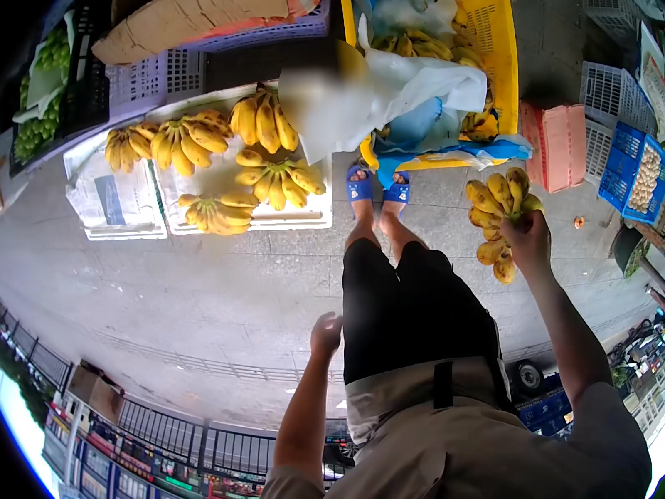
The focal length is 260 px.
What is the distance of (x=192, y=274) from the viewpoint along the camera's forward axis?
1.344 meters

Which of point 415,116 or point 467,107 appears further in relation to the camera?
point 415,116

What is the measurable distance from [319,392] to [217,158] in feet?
2.239

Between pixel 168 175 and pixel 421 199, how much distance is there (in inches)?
39.19

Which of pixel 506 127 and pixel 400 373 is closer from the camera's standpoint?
pixel 400 373

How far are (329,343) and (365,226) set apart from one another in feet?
1.526

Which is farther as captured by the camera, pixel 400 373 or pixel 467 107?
pixel 467 107

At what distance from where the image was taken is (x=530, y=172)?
2.869ft

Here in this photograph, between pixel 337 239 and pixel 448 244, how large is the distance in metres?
0.550

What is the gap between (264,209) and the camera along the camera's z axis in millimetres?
744

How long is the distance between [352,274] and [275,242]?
67.8cm

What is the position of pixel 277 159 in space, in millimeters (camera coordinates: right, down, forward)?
(-149, -235, 635)

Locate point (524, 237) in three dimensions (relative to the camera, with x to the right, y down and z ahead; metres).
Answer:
(0.314, -0.020, 0.336)

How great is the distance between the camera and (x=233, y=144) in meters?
0.661

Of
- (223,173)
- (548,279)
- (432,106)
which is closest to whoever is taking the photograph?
(548,279)

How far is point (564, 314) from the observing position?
281mm

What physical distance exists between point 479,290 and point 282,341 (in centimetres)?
132.0

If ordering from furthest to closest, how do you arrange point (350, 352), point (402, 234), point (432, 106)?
point (402, 234)
point (432, 106)
point (350, 352)

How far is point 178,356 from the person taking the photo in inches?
72.16

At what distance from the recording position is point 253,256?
1.249m

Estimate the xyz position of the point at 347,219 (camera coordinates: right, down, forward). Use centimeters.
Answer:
(6.8, -13.4, 113.7)

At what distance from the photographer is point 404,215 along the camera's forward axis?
1.121 meters

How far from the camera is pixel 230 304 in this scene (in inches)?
56.98
